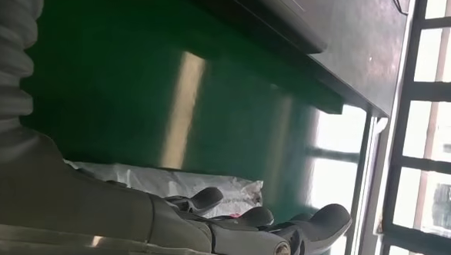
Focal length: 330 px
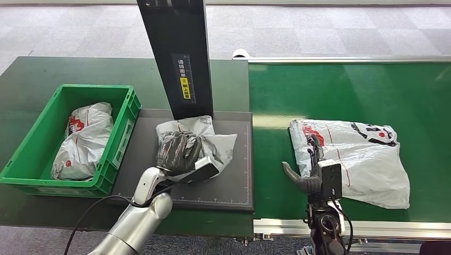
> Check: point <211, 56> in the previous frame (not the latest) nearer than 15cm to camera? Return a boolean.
False
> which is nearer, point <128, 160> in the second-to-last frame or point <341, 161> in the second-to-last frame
point <128, 160> in the second-to-last frame
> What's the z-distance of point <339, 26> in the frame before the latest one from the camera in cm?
44.0
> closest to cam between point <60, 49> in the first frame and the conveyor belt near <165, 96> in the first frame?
point <60, 49> in the first frame
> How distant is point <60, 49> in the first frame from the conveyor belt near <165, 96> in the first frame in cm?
10.0
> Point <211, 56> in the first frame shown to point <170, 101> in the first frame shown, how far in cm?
7.3
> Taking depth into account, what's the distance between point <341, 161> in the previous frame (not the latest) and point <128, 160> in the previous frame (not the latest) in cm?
44.2
